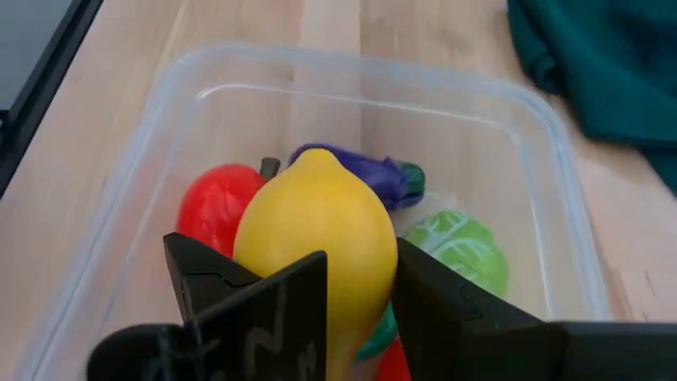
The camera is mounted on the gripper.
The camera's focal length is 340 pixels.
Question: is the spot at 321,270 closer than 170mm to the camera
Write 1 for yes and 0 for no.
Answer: 1

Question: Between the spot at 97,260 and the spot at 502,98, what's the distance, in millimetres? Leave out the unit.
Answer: 210

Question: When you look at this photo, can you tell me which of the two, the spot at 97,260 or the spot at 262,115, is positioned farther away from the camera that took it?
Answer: spot at 262,115

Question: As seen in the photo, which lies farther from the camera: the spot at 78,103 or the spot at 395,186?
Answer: spot at 78,103

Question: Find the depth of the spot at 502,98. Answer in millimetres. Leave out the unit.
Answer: 154

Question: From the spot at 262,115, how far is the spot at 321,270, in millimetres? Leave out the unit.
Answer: 169

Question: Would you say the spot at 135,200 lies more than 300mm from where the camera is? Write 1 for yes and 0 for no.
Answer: 0

